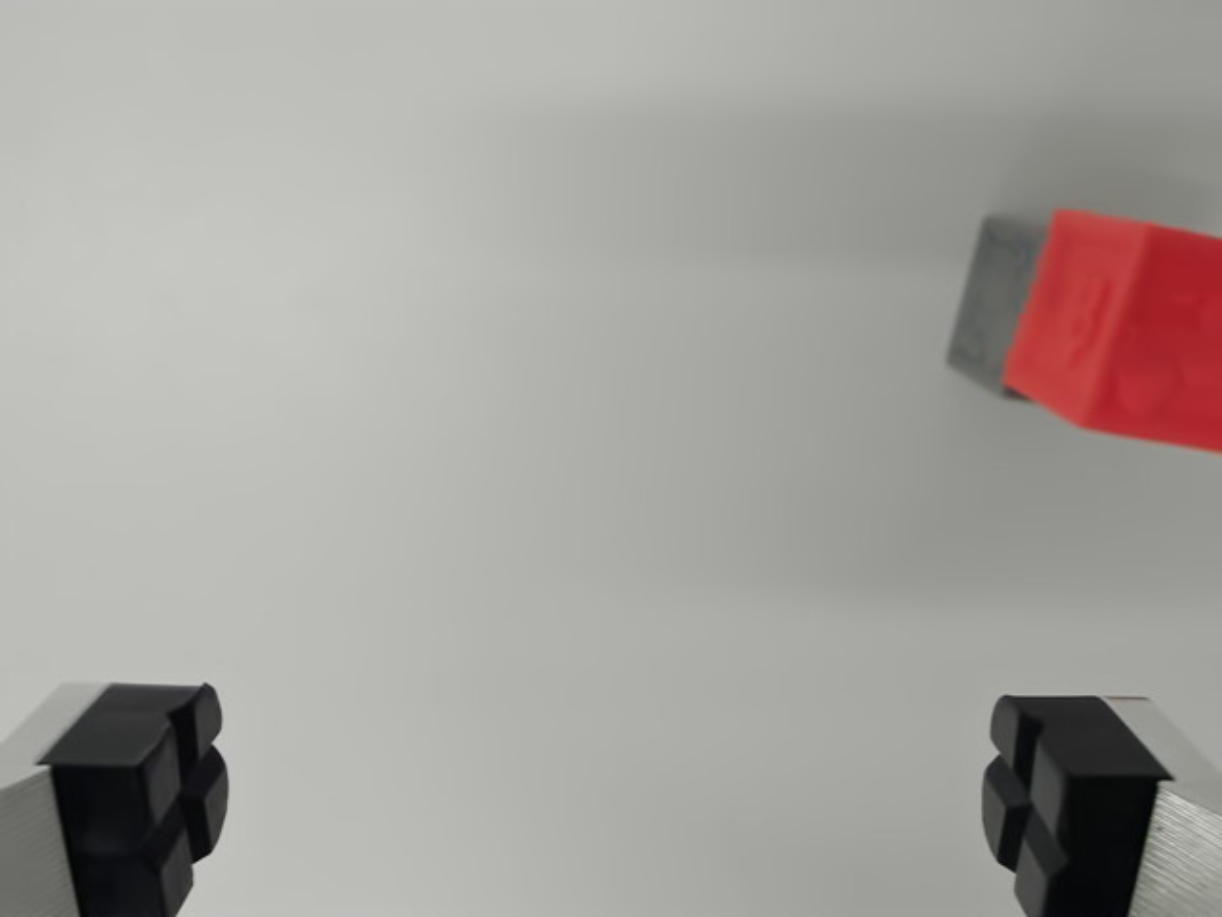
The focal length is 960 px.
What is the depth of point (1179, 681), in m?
0.401
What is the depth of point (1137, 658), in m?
0.397
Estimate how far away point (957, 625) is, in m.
0.393
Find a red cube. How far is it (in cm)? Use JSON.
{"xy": [1117, 342], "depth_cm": 25.1}
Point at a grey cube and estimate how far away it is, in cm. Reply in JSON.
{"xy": [1007, 247], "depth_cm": 32.5}
